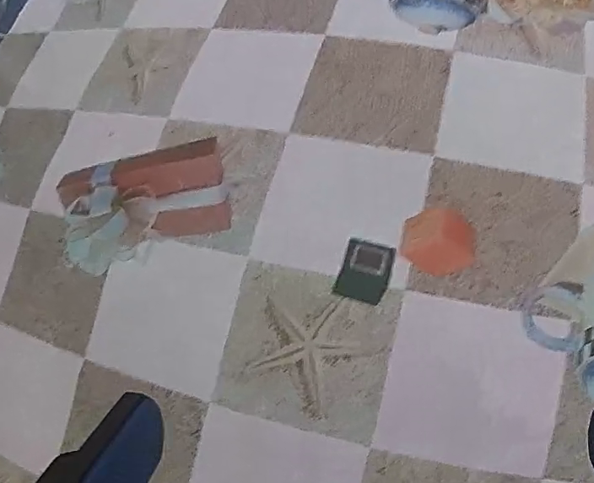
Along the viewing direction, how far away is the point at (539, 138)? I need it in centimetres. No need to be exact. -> about 21 cm
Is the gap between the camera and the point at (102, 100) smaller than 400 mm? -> yes
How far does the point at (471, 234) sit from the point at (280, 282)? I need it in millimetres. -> about 79 mm
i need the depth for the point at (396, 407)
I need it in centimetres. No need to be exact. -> about 18 cm
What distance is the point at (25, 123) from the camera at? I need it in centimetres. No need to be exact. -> about 28 cm
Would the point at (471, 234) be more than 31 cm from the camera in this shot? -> no
